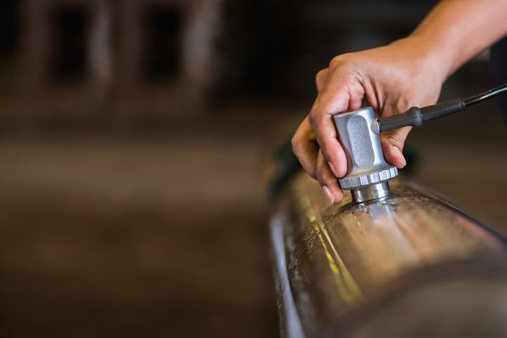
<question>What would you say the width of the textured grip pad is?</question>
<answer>1.4cm or so.</answer>
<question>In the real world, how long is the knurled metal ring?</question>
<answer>I'd say 4.1cm.</answer>
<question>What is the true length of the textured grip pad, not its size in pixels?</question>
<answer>It measures roughly 3.6cm.</answer>
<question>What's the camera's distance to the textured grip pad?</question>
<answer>58.4cm or so.</answer>
